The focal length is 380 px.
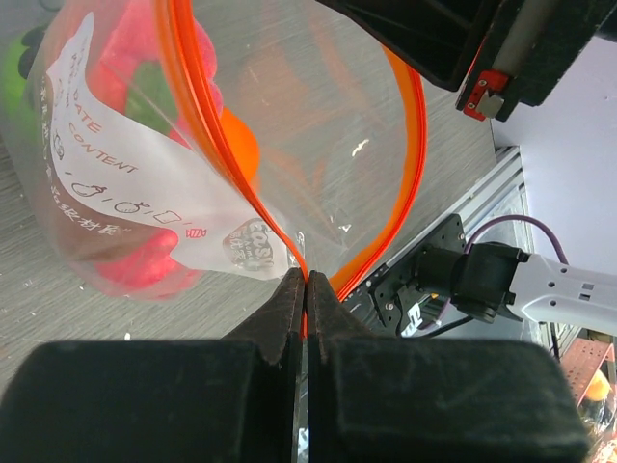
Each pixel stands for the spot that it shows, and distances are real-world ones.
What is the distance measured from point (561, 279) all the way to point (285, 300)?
1.223ft

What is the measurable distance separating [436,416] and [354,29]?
1.487ft

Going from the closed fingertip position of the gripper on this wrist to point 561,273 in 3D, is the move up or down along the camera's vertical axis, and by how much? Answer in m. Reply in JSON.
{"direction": "down", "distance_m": 0.024}

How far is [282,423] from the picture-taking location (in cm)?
6.2

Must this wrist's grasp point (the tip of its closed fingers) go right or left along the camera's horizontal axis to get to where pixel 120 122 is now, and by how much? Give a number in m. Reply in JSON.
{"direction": "left", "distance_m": 0.075}

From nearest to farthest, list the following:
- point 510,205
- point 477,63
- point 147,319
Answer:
point 477,63
point 147,319
point 510,205

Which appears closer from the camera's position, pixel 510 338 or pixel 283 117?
pixel 283 117

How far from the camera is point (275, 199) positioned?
38.2 centimetres

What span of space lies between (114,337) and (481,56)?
0.321 m

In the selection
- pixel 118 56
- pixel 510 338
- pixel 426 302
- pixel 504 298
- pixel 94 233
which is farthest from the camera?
pixel 510 338

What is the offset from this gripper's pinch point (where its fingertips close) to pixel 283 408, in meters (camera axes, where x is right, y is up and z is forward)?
(-0.001, -0.009, -0.093)

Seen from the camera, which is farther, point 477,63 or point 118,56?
point 118,56

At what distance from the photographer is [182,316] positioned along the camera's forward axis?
1.117ft

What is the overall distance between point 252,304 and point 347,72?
10.62 inches

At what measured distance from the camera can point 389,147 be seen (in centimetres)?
47.1

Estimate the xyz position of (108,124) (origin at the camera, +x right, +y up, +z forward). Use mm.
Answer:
(-83, 45, 155)

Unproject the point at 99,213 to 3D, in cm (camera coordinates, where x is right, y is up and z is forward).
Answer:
(-9.4, 0.9, 16.9)

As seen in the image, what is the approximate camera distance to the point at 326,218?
0.425 metres

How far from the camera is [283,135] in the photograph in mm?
378

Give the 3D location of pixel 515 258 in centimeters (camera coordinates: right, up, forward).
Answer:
(22.5, -2.8, 40.8)

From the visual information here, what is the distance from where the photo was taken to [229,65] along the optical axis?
33.5 centimetres

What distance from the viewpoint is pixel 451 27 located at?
12.2cm

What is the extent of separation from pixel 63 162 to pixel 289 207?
24.7 centimetres

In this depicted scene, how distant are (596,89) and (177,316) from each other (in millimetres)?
624

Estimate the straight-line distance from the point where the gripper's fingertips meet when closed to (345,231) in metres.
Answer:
0.300

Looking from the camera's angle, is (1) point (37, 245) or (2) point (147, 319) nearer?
(1) point (37, 245)

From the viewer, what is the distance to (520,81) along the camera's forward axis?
0.338 ft
